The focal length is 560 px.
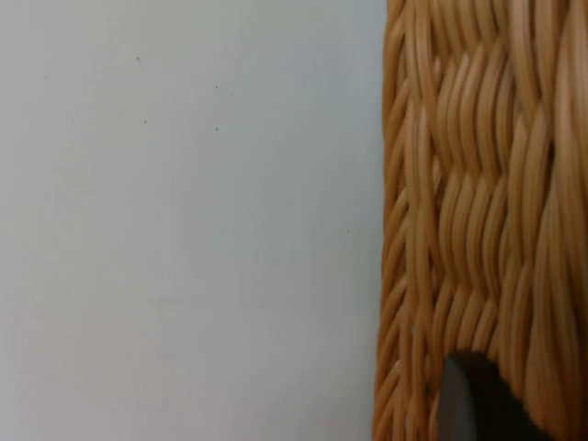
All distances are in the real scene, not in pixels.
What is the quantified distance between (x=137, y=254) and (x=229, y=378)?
0.065 m

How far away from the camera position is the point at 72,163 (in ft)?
0.642

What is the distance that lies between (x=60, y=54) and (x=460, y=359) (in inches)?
6.33

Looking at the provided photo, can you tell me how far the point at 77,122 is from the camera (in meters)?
0.195

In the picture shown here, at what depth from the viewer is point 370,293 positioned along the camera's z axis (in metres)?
0.266

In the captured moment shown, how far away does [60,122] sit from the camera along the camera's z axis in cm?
19.3

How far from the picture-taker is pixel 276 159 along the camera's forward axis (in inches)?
9.40

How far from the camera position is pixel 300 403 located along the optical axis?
9.82 inches

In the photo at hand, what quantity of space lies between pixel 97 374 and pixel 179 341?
32 millimetres

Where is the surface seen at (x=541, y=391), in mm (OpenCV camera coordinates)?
(49, 32, 113)

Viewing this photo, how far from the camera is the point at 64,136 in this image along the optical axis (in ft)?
0.636

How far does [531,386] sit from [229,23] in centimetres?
17.3

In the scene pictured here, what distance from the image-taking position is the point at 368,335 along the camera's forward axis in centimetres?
26.8

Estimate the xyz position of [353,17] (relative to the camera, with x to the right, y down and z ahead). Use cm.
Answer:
(2.5, -9.6, 25.4)

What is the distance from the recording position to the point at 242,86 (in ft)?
0.749

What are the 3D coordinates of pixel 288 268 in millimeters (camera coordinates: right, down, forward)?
(-4, 17, 245)

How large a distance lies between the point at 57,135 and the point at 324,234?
0.117 meters

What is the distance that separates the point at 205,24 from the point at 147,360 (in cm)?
13.0
